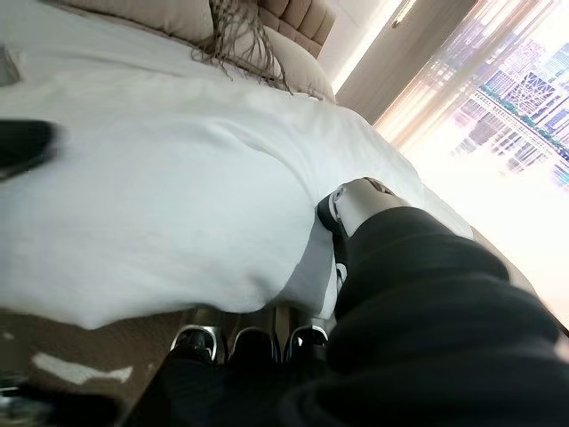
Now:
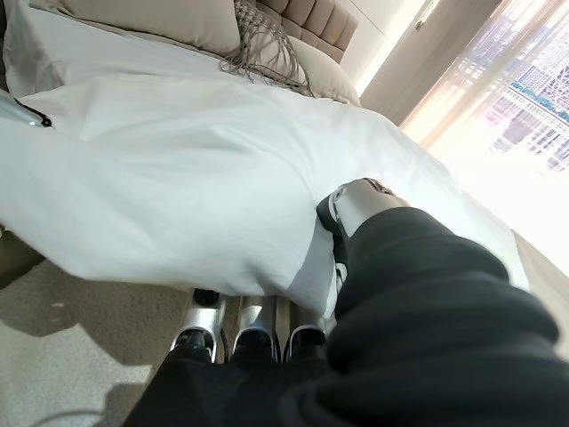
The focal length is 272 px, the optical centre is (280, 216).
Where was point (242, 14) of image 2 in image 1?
[216, 1]
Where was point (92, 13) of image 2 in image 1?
out of view
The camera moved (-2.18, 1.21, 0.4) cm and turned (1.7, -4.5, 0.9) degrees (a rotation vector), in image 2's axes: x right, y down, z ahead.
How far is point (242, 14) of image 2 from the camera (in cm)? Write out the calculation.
In image 1: (216, 1)
Lens distortion: small
Corrected for the turn = (216, 1) rotated by (-1.7, 4.5, -0.9) degrees = (236, 18)
Parallax in x = 236 - 242 = -6 px, too small to triangulate
Depth by eye: about 105.1 cm
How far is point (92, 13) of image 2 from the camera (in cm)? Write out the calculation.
In image 1: out of view, so can't triangulate
Depth by eye: about 69.7 cm
